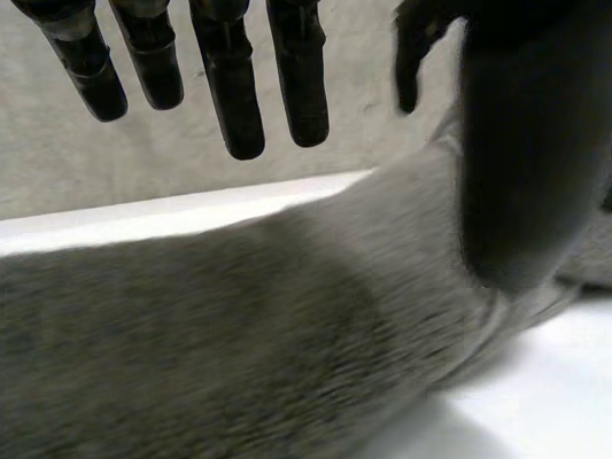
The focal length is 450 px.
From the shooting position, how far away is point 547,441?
7.37 inches

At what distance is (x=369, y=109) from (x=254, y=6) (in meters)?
0.244

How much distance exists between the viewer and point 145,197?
632mm

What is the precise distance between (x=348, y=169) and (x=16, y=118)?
1.579 feet

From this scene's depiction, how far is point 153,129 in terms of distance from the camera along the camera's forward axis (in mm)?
621

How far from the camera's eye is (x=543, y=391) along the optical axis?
21.5 cm

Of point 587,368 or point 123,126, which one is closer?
point 587,368

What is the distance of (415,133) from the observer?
811 mm

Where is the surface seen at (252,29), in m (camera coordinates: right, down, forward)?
(-0.078, -0.290, 0.653)

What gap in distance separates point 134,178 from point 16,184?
0.469 feet

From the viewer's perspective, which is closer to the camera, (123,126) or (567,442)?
(567,442)

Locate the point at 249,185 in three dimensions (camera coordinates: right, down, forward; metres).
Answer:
(-0.087, -0.068, 0.695)

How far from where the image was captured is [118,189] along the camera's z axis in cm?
61.6

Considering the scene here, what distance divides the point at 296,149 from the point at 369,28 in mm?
232

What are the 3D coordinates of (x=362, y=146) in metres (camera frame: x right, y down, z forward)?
(0.095, -0.141, 0.769)

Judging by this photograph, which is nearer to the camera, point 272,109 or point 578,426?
point 578,426

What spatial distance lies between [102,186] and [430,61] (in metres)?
0.578

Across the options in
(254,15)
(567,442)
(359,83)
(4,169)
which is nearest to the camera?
(567,442)

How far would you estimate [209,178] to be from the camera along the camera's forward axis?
66.7 centimetres

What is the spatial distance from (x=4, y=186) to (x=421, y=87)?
2.168 feet

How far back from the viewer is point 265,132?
691 millimetres

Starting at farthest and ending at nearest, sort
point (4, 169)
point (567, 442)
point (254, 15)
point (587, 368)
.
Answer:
point (254, 15), point (4, 169), point (587, 368), point (567, 442)

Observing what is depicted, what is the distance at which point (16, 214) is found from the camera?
1.861 feet
